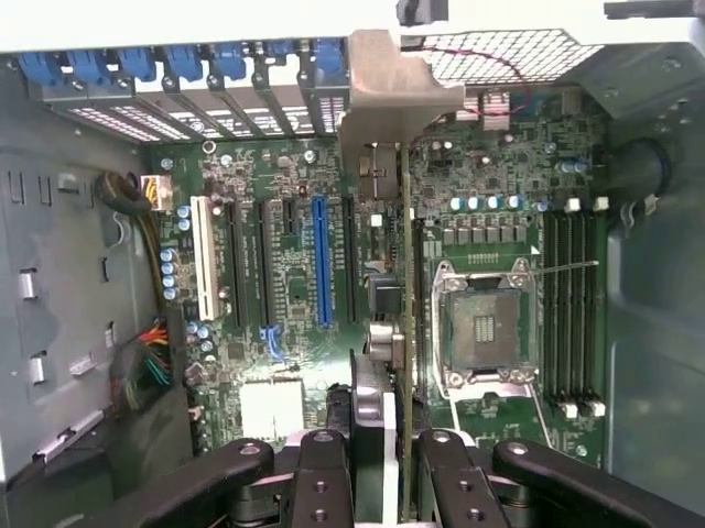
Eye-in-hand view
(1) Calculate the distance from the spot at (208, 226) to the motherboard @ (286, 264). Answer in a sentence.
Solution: distance from the spot at (208, 226) to the motherboard @ (286, 264) is roughly 2.4 in
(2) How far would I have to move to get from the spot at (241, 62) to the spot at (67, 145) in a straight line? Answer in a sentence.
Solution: Measured in 3D, the distance from the spot at (241, 62) to the spot at (67, 145) is 4.3 in.
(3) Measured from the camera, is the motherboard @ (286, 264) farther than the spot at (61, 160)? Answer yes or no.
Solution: Yes
